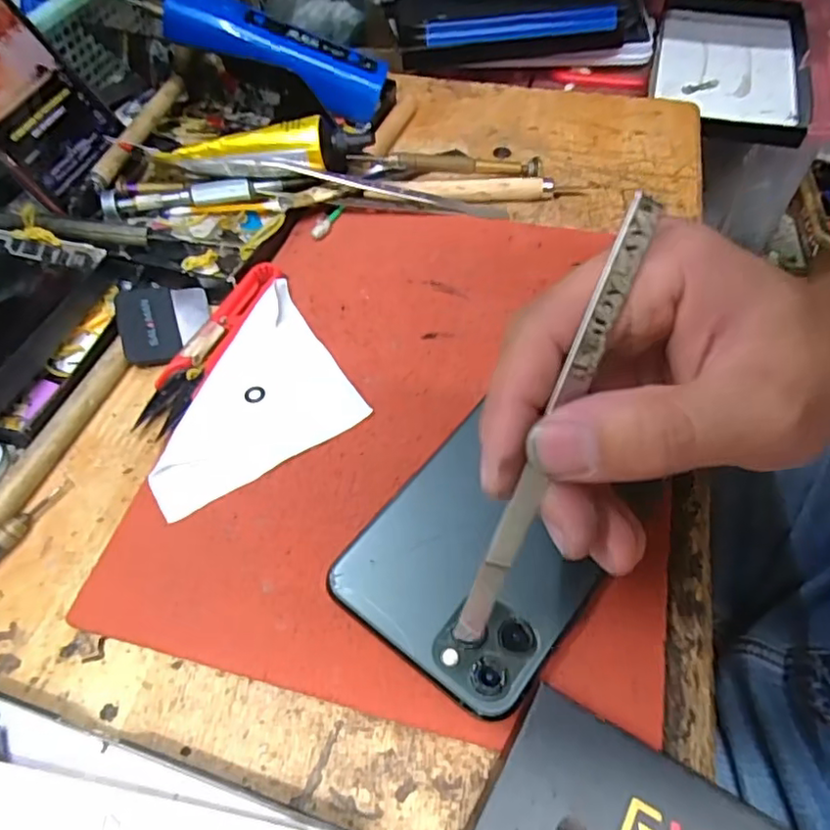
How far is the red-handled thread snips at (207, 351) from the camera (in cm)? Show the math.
Edges: (260, 262), (147, 427)
Actual size ~ 9.1 cm
Size in pixels = sqrt((260 - 147)**2 + (427 - 262)**2) = 200 px
Focal length ~ 620 px
Distance = focal length * actual size / size in pixels = 620 * 9.1 / 200 = 28.2 cm
